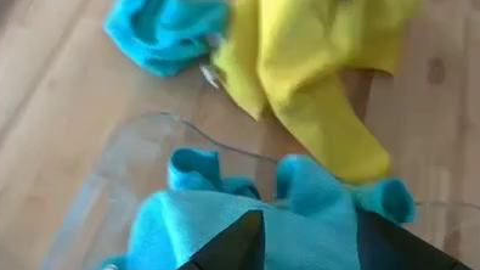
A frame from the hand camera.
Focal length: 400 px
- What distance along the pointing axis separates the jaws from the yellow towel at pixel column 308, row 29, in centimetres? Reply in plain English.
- Moving straight along its axis, the tool tip reaches the level of the yellow towel at pixel column 308, row 29 after 28.9cm.
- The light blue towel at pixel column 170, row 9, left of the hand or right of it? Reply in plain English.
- Compared with the jaws, the light blue towel at pixel column 170, row 9 is off to the left.
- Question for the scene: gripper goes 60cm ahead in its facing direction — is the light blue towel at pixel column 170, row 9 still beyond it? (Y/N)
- N
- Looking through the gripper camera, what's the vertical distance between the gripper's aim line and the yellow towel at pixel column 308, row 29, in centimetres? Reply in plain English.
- The gripper's vertical error to the yellow towel at pixel column 308, row 29, expressed in its own frame, is 4.7cm up.
